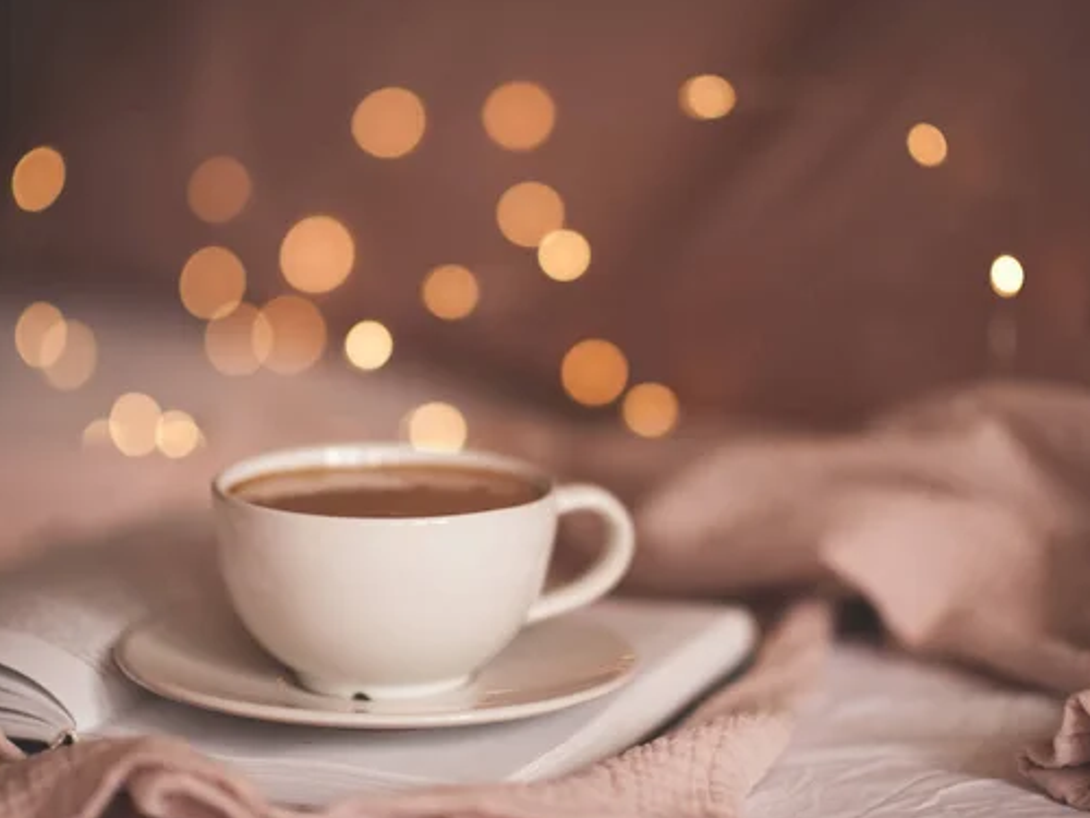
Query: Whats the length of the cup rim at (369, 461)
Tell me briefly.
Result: Estimated 10.3 cm.
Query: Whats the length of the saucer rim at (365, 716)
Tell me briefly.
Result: Estimated 13.7 cm.
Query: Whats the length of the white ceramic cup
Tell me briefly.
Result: Estimated 11.2 cm.
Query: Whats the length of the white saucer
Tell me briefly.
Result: Estimated 14.5 cm.
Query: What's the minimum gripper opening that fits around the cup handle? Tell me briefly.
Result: 2.7 cm or so.
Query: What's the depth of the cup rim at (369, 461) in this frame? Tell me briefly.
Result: Approximately 69.4 cm.
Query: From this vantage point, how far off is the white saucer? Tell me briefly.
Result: Somewhere near 62.4 cm.
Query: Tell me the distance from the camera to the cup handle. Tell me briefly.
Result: Approximately 67.8 cm.
